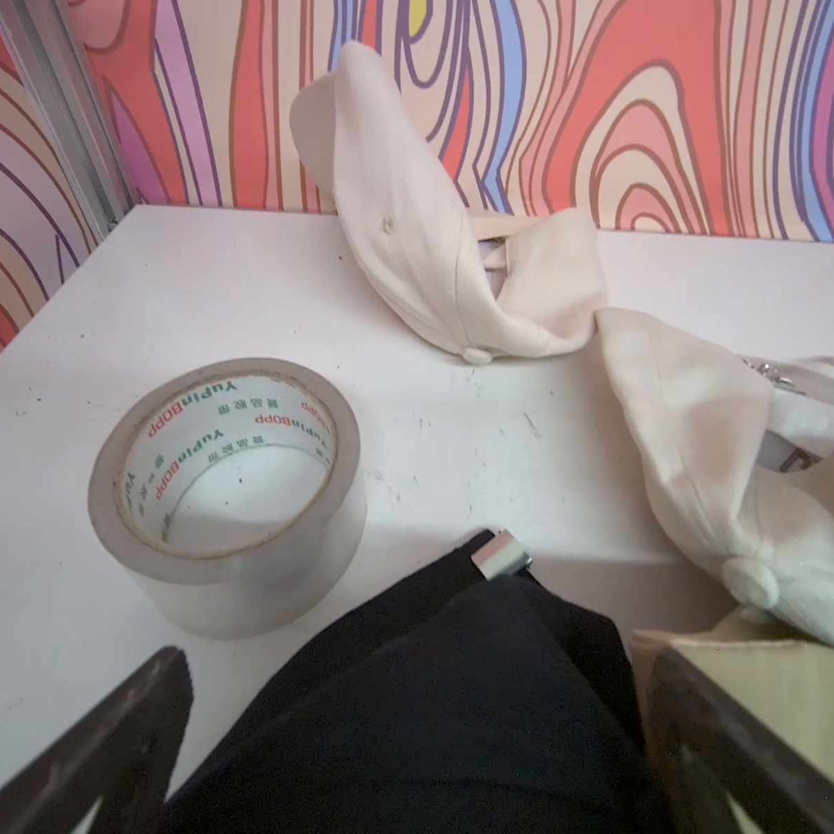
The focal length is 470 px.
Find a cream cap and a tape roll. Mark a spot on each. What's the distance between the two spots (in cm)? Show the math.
Cream cap: pixel (413, 217), depth: about 20.4 cm
Tape roll: pixel (226, 491), depth: about 21.4 cm
Difference across the image: about 14.3 cm
Depth difference = 21.4 - 20.4 = 1.0 cm
Straight-line distance = sqrt(difference across the image^2 + depth difference^2) = sqrt(14.3^2 + 1.0^2) = 14.3 cm
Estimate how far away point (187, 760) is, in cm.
15.0
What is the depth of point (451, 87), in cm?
36.5
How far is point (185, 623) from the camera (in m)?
0.17
